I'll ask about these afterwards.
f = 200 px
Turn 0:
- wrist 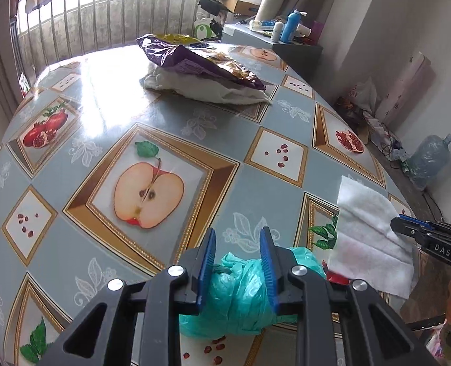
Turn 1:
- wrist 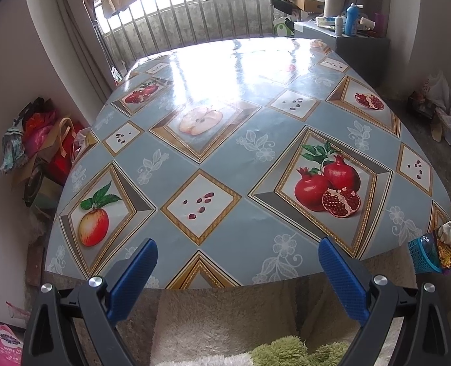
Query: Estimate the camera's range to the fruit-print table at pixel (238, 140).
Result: Approximately 25.8 centimeters.
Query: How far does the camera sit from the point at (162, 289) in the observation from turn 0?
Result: Approximately 6.7 centimeters.
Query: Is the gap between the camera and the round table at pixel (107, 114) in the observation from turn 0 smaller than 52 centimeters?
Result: Yes.
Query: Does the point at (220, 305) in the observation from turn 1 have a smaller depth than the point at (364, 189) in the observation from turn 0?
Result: Yes.
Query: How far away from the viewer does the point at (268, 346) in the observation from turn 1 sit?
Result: Approximately 14.1 centimeters.
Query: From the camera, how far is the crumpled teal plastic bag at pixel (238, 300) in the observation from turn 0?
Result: Approximately 9.4 centimeters.
